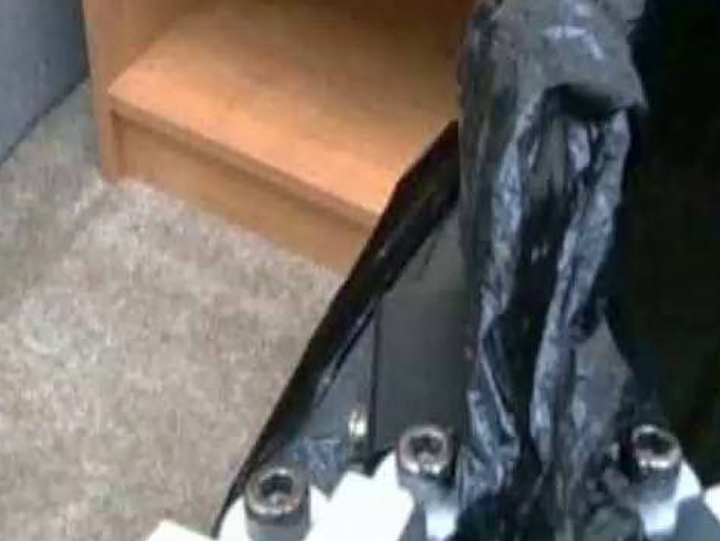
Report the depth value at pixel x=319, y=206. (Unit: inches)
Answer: ~22.6 inches
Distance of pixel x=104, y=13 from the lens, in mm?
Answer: ~575 millimeters
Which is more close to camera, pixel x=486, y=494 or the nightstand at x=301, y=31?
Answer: pixel x=486, y=494
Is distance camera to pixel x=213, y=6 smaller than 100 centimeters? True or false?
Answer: true
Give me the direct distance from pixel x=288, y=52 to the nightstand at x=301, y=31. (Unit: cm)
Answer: ~3.0 centimeters
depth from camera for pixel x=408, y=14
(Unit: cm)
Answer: ~72.5 centimeters
